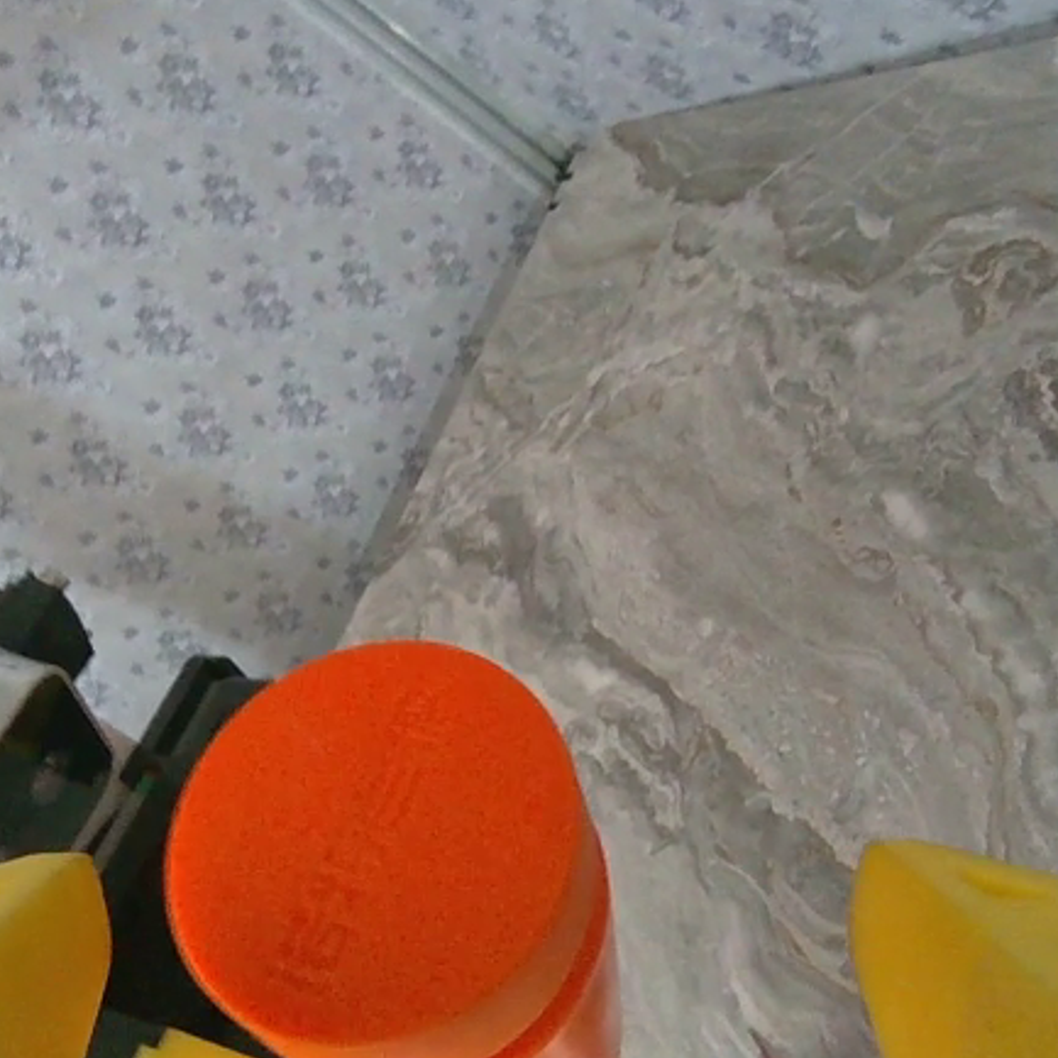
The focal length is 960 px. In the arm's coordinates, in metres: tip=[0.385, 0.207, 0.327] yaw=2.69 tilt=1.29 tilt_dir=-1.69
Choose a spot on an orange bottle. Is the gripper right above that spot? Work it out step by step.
Orange bottle: at (392, 893)
Spot straight below the gripper: (478, 894)
Offset right in the image ≈ 0.004 m
Offset up in the image ≈ -0.005 m
Image right, in the arm's axes = (cos(yaw), sin(yaw)) = (cos(2.69), sin(2.69)) = (-0.900, 0.436)
Image up, in the arm's axes = (-sin(yaw), cos(yaw)) = (-0.436, -0.900)
Move = offset right × image right + offset up × image up = 0.004 × (-0.900, 0.436) + (-0.005) × (-0.436, -0.900) = (-0.001, 0.006) m
New position = tip + move = (0.385, 0.207) + (-0.001, 0.006) = (0.384, 0.213) m
Distance to move = √((-0.001)² + 0.006²) = 0.006 m
Lined up (within 0.02 m)? 0.006 < 0.02, so yes
